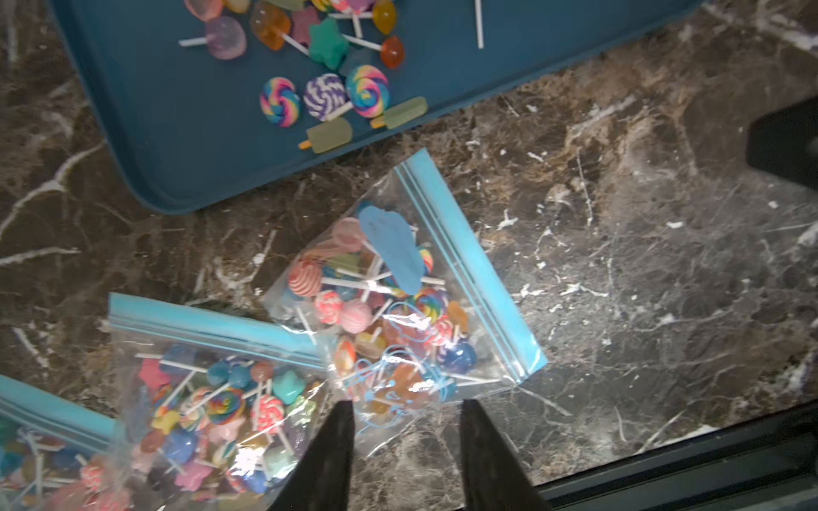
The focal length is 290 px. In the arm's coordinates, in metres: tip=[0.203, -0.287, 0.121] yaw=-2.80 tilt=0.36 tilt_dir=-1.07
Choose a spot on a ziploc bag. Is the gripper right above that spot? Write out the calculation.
Ziploc bag: at (396, 295)
Spot straight below the gripper: (412, 324)
Gap right in the picture ≈ -0.011 m
Gap up in the picture ≈ 0.018 m
Picture right, in the arm's axes = (cos(yaw), sin(yaw)) = (cos(-2.80), sin(-2.80)) = (-0.942, -0.335)
Picture up, in the arm's axes = (-sin(yaw), cos(yaw)) = (0.335, -0.942)
Move = gap right · picture right + gap up · picture up = -0.011 · (-0.942, -0.335) + 0.018 · (0.335, -0.942) = (0.016, -0.013) m
New position = tip + move = (0.203, -0.287) + (0.016, -0.013) = (0.219, -0.300) m
Length of the move = √(0.016² + (-0.013)²) = 0.021 m
Lined up (within 0.02 m)? 0.021 ≥ 0.02, so no
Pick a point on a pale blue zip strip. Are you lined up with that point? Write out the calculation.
Pale blue zip strip: at (419, 169)
Spot straight below the gripper: (412, 324)
Gap right in the picture ≈ 0.003 m
Gap up in the picture ≈ 0.091 m
Picture right, in the arm's axes = (cos(yaw), sin(yaw)) = (cos(-2.80), sin(-2.80)) = (-0.942, -0.335)
Picture up, in the arm's axes = (-sin(yaw), cos(yaw)) = (0.335, -0.942)
Move = gap right · picture right + gap up · picture up = 0.003 · (-0.942, -0.335) + 0.091 · (0.335, -0.942) = (0.028, -0.087) m
New position = tip + move = (0.203, -0.287) + (0.028, -0.087) = (0.231, -0.374) m
Length of the move = √(0.028² + (-0.087)²) = 0.091 m
Lined up (within 0.02 m)? 0.091 ≥ 0.02, so no
